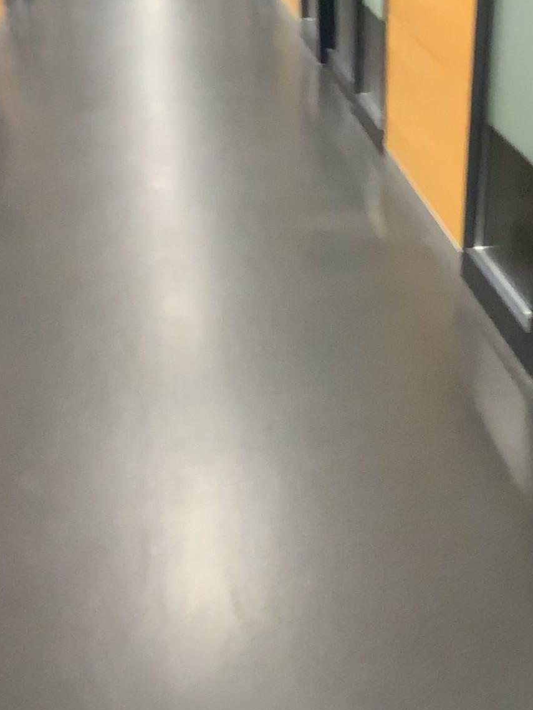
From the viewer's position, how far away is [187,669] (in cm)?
178

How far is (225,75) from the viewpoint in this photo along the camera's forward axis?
4.89 m

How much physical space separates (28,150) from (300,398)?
218 cm

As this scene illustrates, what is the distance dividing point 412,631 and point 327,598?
0.17m

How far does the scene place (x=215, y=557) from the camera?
6.64ft

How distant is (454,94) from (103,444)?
1416mm

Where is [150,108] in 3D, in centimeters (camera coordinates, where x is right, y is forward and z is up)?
(-54, 454, 114)

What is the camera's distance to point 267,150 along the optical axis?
4.04 metres

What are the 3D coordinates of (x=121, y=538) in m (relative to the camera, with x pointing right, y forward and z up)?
(-0.30, 2.08, -0.38)

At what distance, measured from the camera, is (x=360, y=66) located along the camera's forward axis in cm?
409

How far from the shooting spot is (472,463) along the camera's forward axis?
2249 millimetres

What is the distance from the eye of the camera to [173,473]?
2272mm

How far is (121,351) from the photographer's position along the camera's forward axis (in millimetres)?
2746

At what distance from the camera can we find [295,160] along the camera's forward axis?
394 centimetres

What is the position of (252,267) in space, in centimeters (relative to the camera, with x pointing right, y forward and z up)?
(-4, 315, 28)
